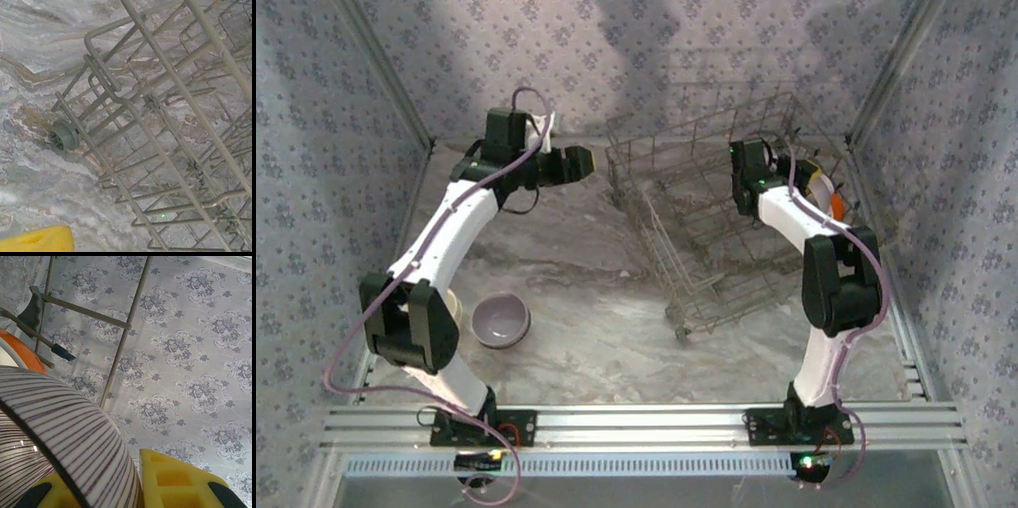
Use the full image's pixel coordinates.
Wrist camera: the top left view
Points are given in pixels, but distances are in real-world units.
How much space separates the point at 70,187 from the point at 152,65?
0.214 metres

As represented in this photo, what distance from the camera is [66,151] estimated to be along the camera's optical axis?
13.43 inches

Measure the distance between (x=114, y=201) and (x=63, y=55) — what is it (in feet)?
0.618

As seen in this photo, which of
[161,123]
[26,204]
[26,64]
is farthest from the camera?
[161,123]

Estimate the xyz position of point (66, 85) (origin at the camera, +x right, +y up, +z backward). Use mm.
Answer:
(-70, 48, -376)

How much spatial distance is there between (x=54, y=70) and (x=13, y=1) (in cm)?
9.5

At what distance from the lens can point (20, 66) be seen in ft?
1.176

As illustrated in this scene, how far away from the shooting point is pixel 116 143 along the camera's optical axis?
1.254ft

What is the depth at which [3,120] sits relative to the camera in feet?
1.087

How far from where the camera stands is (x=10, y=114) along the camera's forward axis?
0.337 meters

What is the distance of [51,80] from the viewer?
14.53 inches

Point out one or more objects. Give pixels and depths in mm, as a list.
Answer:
- small roller [63, 136]: 317 mm

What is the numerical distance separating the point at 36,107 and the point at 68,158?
68 millimetres

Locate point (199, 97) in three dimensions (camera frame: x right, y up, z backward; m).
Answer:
(0.117, 0.046, -0.470)

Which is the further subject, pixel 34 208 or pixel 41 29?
pixel 41 29

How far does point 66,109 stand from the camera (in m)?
0.336

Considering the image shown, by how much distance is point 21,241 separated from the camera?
8.2 centimetres

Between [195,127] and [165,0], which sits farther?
[165,0]
